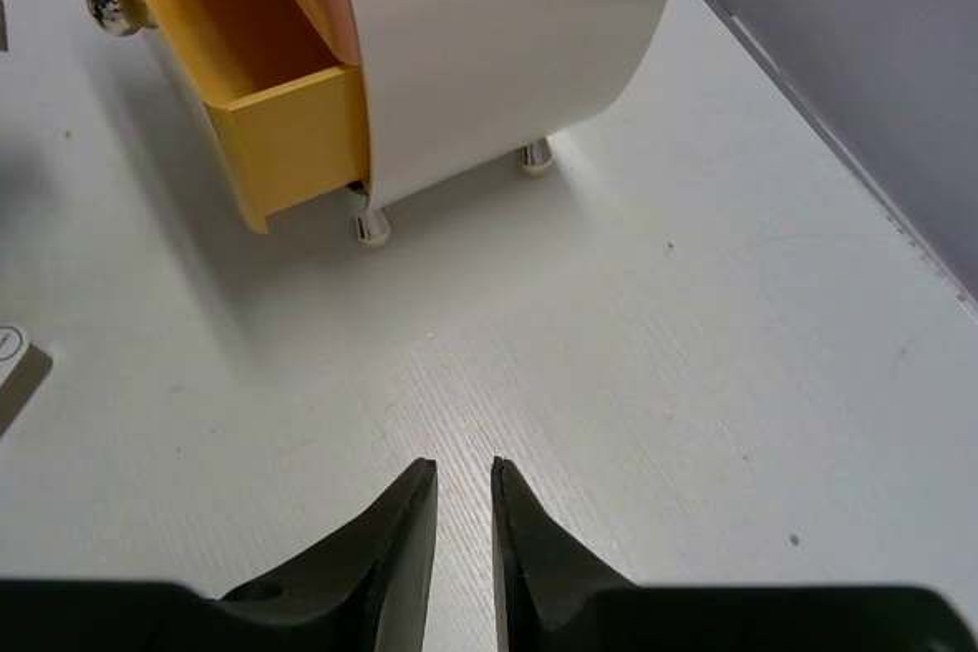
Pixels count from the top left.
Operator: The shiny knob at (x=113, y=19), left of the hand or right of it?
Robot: left
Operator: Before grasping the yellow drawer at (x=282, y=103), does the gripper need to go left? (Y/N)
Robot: Y
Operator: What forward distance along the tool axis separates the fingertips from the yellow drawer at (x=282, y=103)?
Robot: ~16 centimeters
